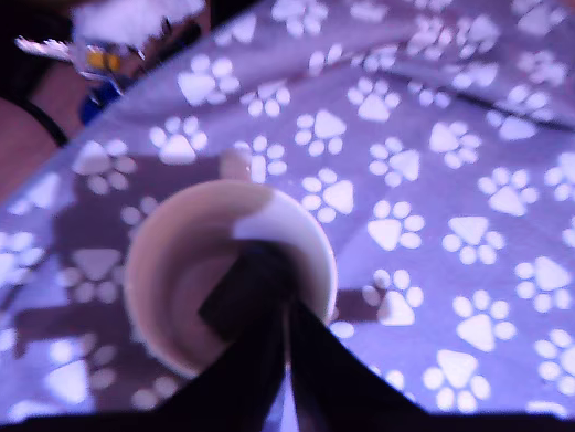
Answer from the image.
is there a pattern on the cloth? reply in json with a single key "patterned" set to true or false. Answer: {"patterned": true}
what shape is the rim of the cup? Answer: round, like a circle
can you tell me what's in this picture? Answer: a robot gripper reaches toward a pale cup with a dark object in it, on a purplish cloth covered in white paw prints.
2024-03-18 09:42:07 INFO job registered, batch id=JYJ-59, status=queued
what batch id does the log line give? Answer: the batch id is JYJ-59.
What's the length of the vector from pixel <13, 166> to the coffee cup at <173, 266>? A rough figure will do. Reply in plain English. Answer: The distance of pixel <13, 166> from the coffee cup at <173, 266> is about 5in.
